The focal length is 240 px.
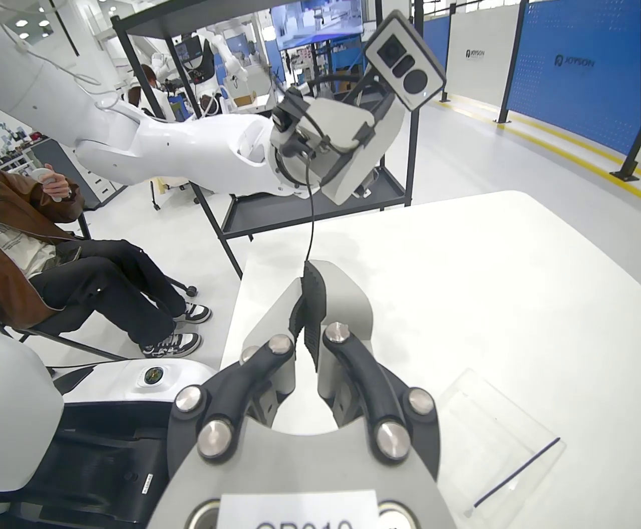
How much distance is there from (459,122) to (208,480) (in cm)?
249.5

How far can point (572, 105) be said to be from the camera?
3.960 ft

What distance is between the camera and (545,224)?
0.393 metres

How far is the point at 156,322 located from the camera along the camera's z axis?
0.796 meters

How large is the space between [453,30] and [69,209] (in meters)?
2.554

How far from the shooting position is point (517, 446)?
8.21 inches

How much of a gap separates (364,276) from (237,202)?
77.9 centimetres

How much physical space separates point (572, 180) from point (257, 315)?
1.737 meters

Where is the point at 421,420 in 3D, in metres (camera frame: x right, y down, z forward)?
(0.030, 0.045, 0.067)

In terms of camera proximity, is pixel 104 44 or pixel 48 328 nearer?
pixel 48 328

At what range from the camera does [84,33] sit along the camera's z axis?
8.080ft

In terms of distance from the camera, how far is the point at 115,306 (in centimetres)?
71.1

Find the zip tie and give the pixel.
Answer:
(516, 473)

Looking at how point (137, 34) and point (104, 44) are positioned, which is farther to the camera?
point (104, 44)

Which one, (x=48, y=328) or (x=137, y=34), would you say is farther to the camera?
(x=48, y=328)

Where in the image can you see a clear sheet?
(491,426)

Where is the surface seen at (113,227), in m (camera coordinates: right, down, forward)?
(-1.501, -0.218, 1.791)

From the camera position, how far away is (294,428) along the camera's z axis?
0.839 feet

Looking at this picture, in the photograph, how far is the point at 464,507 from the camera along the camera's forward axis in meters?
0.186
